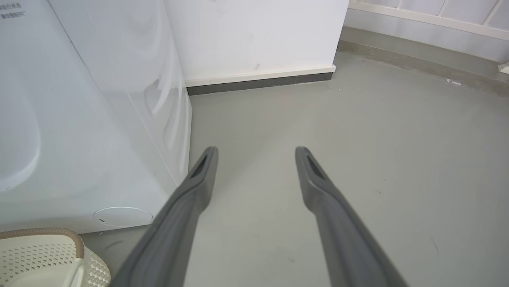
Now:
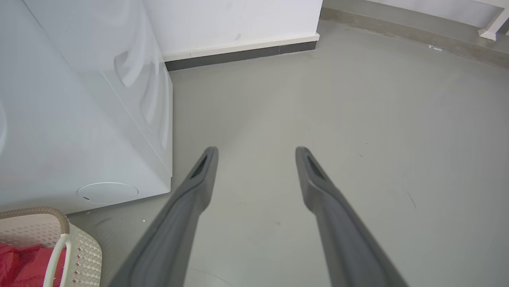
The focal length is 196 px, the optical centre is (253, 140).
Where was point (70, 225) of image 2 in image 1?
[85, 249]
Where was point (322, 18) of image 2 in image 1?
[338, 50]
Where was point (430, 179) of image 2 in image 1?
[454, 221]
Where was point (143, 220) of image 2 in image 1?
hidden
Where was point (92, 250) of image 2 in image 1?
[101, 275]
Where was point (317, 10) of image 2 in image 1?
[334, 43]
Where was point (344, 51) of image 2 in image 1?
[360, 82]
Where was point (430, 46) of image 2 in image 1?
[448, 80]
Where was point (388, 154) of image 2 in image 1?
[409, 191]
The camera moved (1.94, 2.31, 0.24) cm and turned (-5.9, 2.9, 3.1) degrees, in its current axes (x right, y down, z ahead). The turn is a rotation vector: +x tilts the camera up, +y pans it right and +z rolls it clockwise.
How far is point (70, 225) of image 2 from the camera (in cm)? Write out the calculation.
Match in image 1: (85, 249)
Lens distortion: too large to triangulate
Estimated depth ≈ 33.1 cm
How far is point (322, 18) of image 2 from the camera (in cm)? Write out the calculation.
Match in image 1: (338, 50)
Lens distortion: small
Without the rotation = (338, 50) rotated by (5.9, -2.9, -3.1) degrees = (325, 22)
Disparity in y = 22 − 18 = 4 px, too small to triangulate
Estimated depth ≈ 117.0 cm
